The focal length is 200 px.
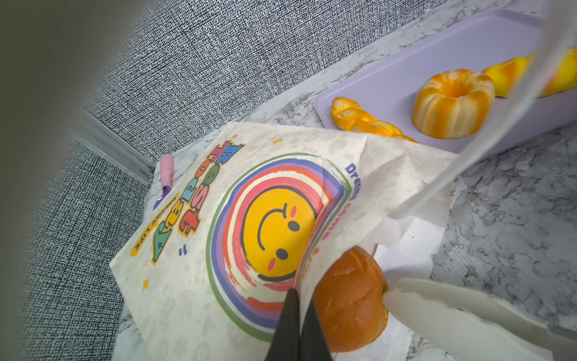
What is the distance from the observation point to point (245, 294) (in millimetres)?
127

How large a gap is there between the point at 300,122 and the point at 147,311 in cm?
35.0

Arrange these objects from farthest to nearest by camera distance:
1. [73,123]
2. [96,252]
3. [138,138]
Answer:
1. [138,138]
2. [73,123]
3. [96,252]

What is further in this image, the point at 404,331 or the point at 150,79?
the point at 150,79

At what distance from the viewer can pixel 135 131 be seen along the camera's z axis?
1.632ft

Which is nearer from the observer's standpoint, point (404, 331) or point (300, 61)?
point (404, 331)

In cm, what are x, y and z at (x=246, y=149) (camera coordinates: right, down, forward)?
(-4.9, -3.2, 19.6)

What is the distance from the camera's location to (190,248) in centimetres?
15.6

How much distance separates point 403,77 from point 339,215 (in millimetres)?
372

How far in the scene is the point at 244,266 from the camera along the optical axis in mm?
136

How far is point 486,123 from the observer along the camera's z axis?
0.27m

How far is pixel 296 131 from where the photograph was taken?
0.18 m

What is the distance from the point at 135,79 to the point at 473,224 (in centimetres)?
63.0

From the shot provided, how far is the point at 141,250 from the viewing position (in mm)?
188

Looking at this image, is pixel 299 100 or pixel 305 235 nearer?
pixel 305 235

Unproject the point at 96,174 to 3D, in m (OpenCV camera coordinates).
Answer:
(-0.440, -0.021, 0.440)

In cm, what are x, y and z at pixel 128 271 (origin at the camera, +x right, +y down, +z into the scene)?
(-15.5, 7.4, 18.4)

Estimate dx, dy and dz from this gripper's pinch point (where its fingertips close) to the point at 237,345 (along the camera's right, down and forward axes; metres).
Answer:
(-0.033, 0.034, 0.020)

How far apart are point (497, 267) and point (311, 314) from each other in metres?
0.22

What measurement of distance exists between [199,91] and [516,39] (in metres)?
0.61

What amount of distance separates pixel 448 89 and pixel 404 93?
3.05 inches

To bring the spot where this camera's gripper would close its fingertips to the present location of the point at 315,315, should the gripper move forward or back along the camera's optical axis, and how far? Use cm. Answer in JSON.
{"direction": "back", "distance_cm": 1.8}

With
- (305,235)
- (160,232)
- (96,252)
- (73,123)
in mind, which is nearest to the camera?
(305,235)

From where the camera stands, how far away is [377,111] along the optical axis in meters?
0.35

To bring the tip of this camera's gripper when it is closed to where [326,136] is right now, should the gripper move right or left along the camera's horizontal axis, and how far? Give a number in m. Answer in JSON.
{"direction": "right", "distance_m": 0.025}

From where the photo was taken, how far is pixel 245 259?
0.450ft

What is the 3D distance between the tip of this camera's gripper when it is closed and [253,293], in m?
0.04
